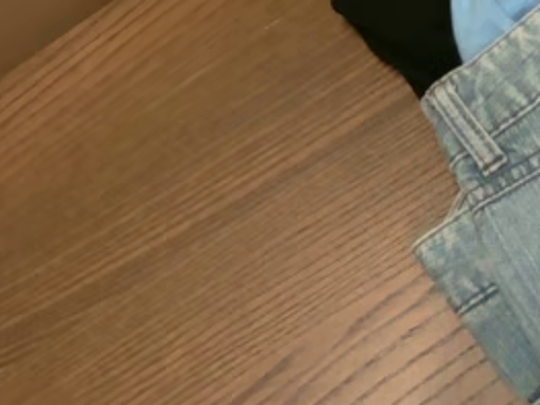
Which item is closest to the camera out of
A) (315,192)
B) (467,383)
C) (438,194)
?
(467,383)

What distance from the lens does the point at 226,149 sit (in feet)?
1.25

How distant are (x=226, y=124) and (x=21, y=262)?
144 millimetres

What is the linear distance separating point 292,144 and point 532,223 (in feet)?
0.47

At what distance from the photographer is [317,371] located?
0.33 meters

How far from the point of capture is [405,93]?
1.156 feet

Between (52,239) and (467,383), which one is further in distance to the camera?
(52,239)

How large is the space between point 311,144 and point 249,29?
0.280 feet

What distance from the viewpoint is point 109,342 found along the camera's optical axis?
1.222ft

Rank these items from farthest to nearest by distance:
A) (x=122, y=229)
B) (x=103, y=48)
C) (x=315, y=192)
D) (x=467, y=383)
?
(x=103, y=48), (x=122, y=229), (x=315, y=192), (x=467, y=383)

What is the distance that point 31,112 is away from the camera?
0.44 meters

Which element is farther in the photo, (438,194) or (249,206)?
(249,206)

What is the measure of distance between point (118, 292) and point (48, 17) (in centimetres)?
18.0

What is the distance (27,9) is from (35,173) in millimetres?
98

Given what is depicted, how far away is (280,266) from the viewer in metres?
0.35

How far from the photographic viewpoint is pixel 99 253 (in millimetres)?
390

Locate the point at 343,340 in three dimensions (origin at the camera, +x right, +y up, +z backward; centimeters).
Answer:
(3.7, -6.8, -32.8)

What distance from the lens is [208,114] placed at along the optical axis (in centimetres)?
39.1

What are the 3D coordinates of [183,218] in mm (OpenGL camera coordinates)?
(-46, -9, -378)

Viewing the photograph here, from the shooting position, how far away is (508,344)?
28.1cm

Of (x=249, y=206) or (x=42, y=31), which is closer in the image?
(x=249, y=206)

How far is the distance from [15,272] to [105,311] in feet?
0.22

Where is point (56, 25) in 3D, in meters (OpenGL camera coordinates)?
(-0.131, 0.110, -0.439)
